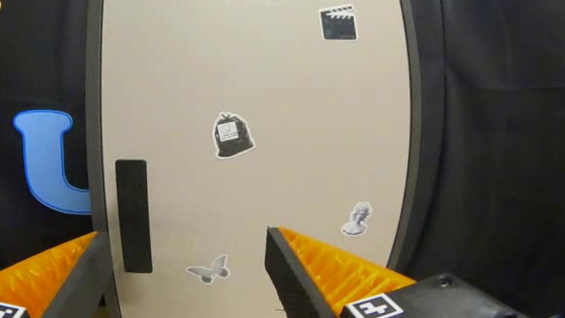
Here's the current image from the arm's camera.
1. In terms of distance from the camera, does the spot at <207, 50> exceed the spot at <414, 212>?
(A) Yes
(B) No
(B) No
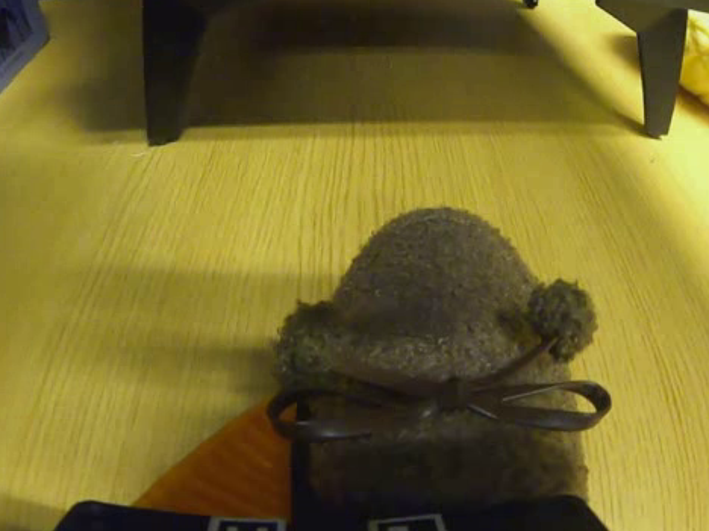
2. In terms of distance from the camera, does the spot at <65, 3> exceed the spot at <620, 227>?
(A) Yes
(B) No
(A) Yes
